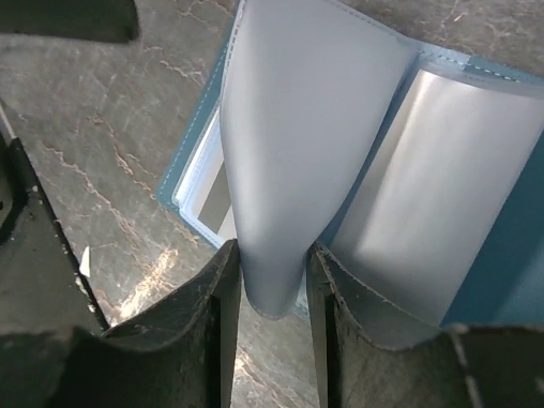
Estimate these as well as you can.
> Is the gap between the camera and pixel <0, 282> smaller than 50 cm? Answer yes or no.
yes
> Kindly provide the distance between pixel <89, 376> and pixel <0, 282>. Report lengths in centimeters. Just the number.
29.0
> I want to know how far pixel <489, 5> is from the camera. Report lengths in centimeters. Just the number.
12.9
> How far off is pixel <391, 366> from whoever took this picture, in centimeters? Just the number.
4.5
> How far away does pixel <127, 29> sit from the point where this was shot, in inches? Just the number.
5.0
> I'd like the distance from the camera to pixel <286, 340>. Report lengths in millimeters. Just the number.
161
